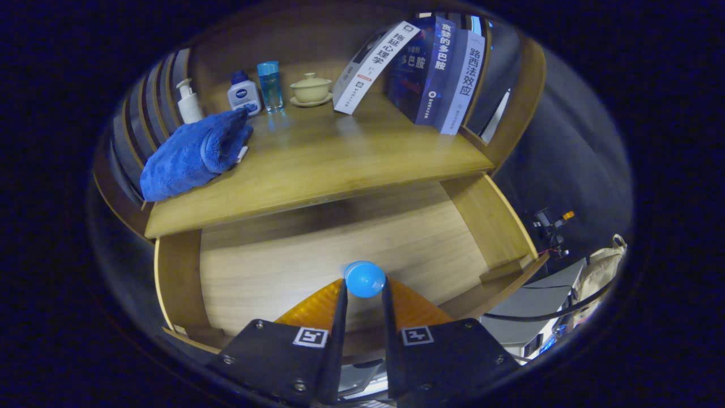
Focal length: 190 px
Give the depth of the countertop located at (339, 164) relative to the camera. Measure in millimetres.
200 millimetres
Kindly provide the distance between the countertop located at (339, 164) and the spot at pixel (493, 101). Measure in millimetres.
911 millimetres
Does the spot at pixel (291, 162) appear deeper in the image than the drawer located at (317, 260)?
no
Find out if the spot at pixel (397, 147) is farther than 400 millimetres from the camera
no
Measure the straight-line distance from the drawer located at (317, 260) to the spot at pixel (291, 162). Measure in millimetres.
154 millimetres
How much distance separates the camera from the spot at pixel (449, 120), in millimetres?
237 millimetres
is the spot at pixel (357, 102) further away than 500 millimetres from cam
no
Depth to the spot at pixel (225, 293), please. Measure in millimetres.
193 millimetres
